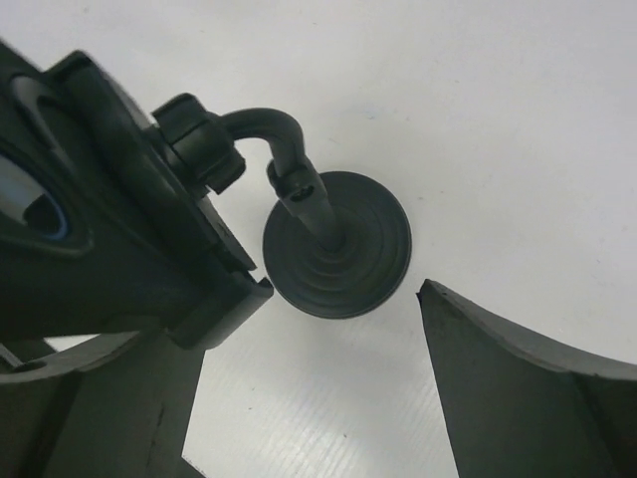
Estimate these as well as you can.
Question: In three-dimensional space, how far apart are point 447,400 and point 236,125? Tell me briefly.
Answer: Roughly 0.11 m.

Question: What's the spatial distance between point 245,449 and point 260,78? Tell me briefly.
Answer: roughly 0.30 m

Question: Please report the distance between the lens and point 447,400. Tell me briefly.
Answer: Estimated at 0.12 m.

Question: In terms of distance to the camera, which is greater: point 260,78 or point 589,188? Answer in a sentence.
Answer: My answer is point 260,78.

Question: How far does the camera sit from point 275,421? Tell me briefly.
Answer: Estimated at 0.28 m.

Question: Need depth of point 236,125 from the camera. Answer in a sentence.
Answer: It's about 0.13 m away.

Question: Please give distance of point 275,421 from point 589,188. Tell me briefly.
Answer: Straight line: 0.28 m.

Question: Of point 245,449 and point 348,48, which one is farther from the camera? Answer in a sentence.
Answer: It's point 348,48.

